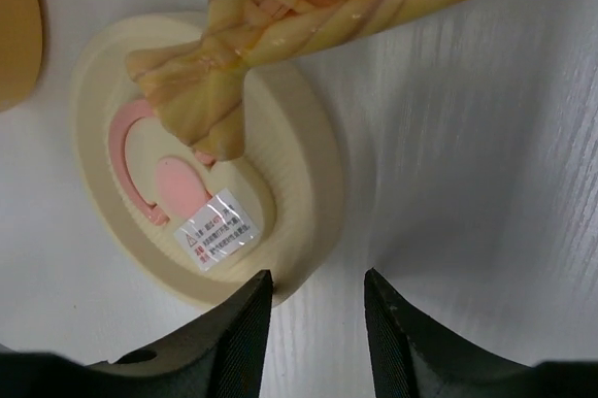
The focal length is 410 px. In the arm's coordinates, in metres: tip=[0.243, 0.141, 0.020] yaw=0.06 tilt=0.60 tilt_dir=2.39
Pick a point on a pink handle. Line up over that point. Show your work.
Pink handle: pixel (137, 109)
Spot straight below the gripper: (316, 273)
Gap right in the picture ≈ -0.066 m
Gap up in the picture ≈ 0.055 m
Picture right, in the arm's axes = (cos(yaw), sin(yaw)) = (cos(0.06), sin(0.06)) = (0.998, 0.060)
Picture up, in the arm's axes = (-sin(yaw), cos(yaw)) = (-0.060, 0.998)
Move = gap right × picture right + gap up × picture up = -0.066 × (0.998, 0.060) + 0.055 × (-0.060, 0.998) = (-0.069, 0.051) m
New position = tip + move = (0.243, 0.141) + (-0.069, 0.051) = (0.174, 0.192) m
Length of the move = √((-0.069)² + 0.051²) = 0.086 m
Lined up already (within 0.02 m)? 0.086 ≥ 0.02, so no
